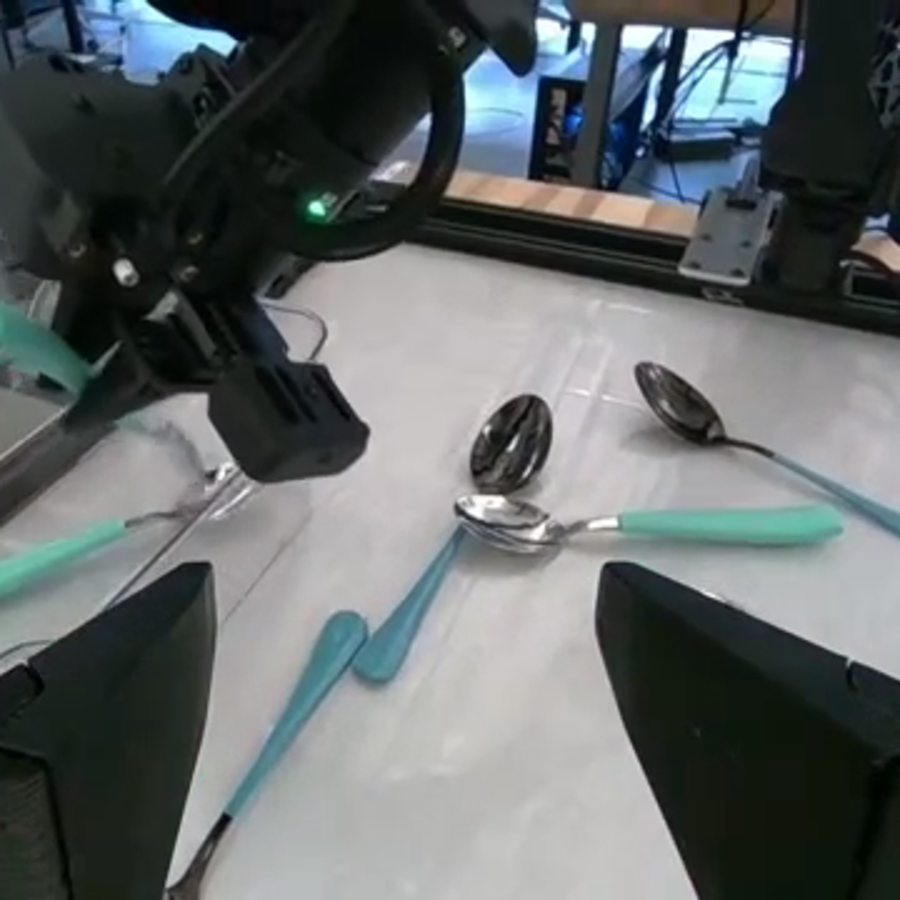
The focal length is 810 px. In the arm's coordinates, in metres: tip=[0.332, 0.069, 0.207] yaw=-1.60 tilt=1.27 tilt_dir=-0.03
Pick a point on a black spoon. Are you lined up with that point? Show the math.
Black spoon: at (678, 401)
Going straight down, the gripper lands: below the image
Error right in the image ≈ 0.191 m
Error up in the image ≈ 0.323 m
Image right, in the arm's axes = (cos(yaw), sin(yaw)) = (cos(-1.60), sin(-1.60)) = (-0.029, -1.000)
Image up, in the arm's axes = (-sin(yaw), cos(yaw)) = (1.000, -0.029)
Move = error right * image right + error up * image up = 0.191 * (-0.029, -1.000) + 0.323 * (1.000, -0.029) = (0.317, -0.200) m
Goal = tip + move = (0.332, 0.069) + (0.317, -0.200) = (0.649, -0.131) m
Length of the move = sqrt(0.317^2 + (-0.200)^2) = 0.375 m
Lined up (within 0.02 m)? 0.375 >= 0.02, so no
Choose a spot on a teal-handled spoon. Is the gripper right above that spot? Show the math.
Teal-handled spoon: at (343, 633)
Going straight down, the gripper lands: below the image
Error right in the image ≈ -0.009 m
Error up in the image ≈ 0.173 m
Image right, in the arm's axes = (cos(yaw), sin(yaw)) = (cos(-1.60), sin(-1.60)) = (-0.029, -1.000)
Image up, in the arm's axes = (-sin(yaw), cos(yaw)) = (1.000, -0.029)
Move = error right * image right + error up * image up = -0.009 * (-0.029, -1.000) + 0.173 * (1.000, -0.029) = (0.173, 0.004) m
Goal = tip + move = (0.332, 0.069) + (0.173, 0.004) = (0.505, 0.073) m
Length of the move = sqrt(0.173^2 + 0.004^2) = 0.173 m
Lined up (within 0.02 m)? 0.173 >= 0.02, so no
